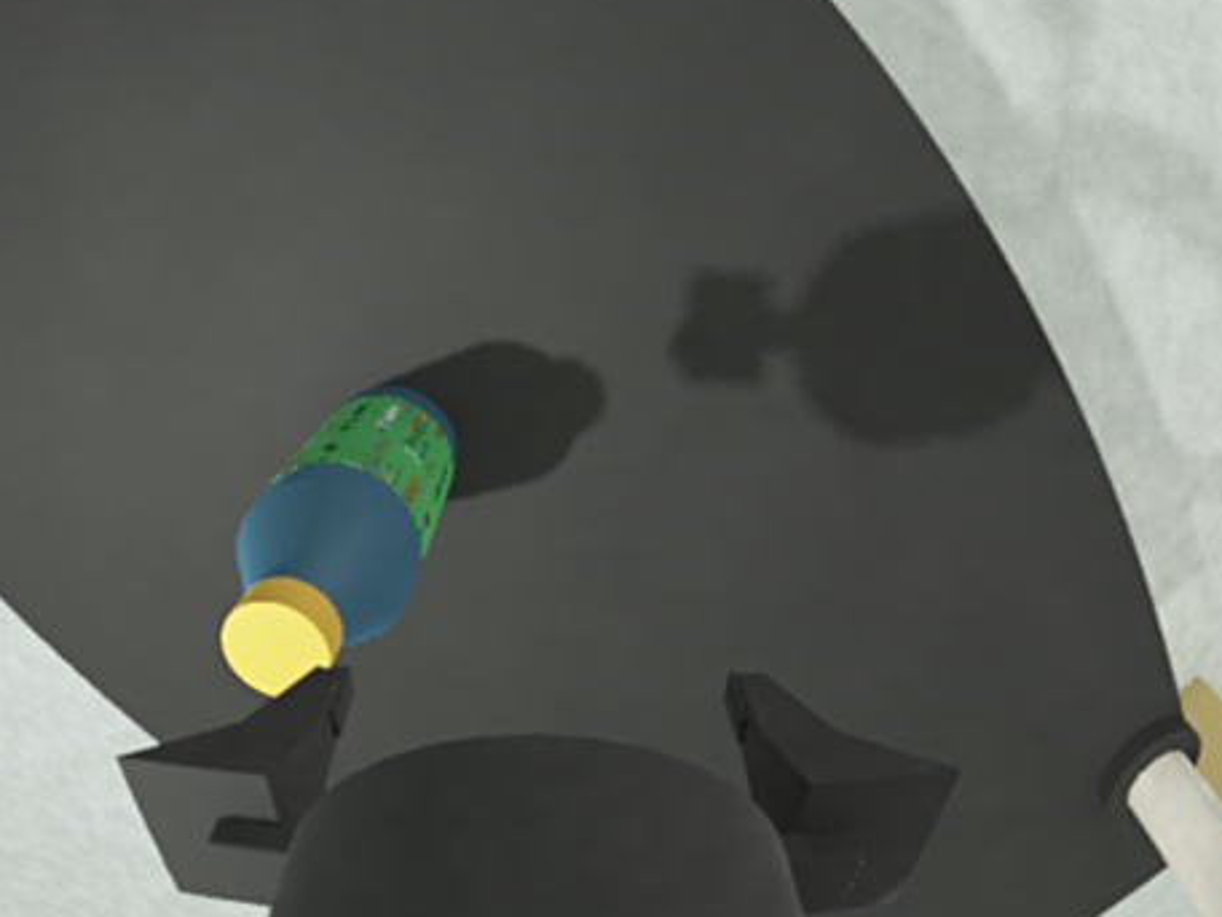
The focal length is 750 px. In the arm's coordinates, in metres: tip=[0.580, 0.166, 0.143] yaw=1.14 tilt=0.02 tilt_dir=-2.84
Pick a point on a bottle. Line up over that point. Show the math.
Bottle: pixel (338, 537)
Where the gripper would land: (550, 423)
Offset right in the picture ≈ -0.058 m
Offset up in the picture ≈ 0.004 m
Picture right, in the arm's axes = (cos(yaw), sin(yaw)) = (cos(1.14), sin(1.14)) = (0.418, 0.909)
Picture up, in the arm's axes = (-sin(yaw), cos(yaw)) = (-0.909, 0.418)
Move = offset right × picture right + offset up × picture up = -0.058 × (0.418, 0.909) + 0.004 × (-0.909, 0.418) = (-0.028, -0.051) m
New position = tip + move = (0.580, 0.166) + (-0.028, -0.051) = (0.552, 0.115) m
Length of the move = √((-0.028)² + (-0.051)²) = 0.058 m
Lined up before moving (within 0.02 m)? 0.058 ≥ 0.02, so no
